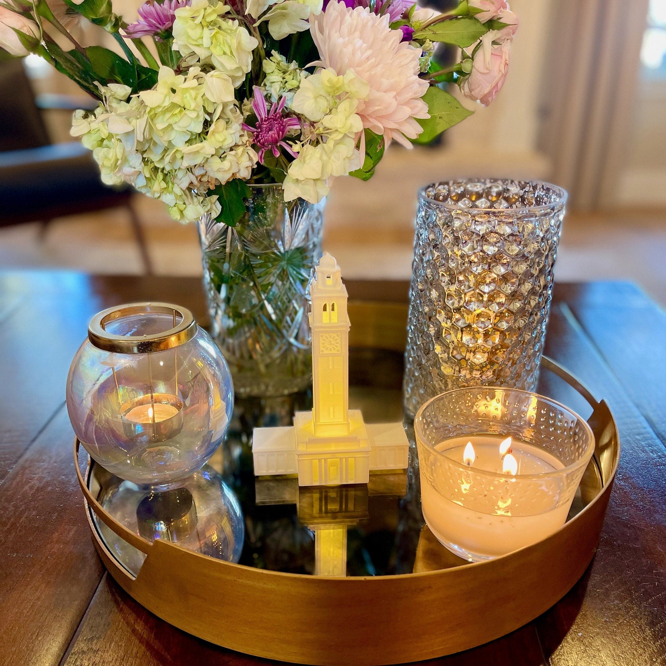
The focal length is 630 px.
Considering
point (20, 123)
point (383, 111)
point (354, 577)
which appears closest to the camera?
point (354, 577)

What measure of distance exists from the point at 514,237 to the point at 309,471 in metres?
0.26

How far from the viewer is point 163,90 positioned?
16.2 inches

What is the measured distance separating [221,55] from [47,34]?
161 millimetres

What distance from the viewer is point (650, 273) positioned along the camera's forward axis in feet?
7.55

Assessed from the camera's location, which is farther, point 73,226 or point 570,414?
point 73,226

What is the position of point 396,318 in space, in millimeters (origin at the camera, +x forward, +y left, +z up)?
(800, -81, 18)

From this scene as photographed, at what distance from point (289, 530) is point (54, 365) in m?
0.41

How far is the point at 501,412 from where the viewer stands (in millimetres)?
499

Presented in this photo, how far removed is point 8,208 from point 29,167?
121 millimetres

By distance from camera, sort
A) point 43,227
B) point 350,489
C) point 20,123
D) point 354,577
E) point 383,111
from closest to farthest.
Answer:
point 354,577, point 383,111, point 350,489, point 20,123, point 43,227

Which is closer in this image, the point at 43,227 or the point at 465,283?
the point at 465,283

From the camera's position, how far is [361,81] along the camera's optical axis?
16.5 inches

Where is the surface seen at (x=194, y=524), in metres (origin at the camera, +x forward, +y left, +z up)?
(0.48, 0.11, -0.15)

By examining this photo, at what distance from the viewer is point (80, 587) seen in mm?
429

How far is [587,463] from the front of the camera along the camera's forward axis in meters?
0.41

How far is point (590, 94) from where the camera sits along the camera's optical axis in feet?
8.99

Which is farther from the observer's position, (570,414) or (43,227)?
(43,227)

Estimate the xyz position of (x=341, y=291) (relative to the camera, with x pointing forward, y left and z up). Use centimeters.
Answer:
(48, -1, 3)

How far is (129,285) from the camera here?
944 mm

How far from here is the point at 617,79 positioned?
2691 millimetres

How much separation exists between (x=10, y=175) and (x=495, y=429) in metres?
1.57

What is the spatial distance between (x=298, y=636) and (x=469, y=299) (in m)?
0.30
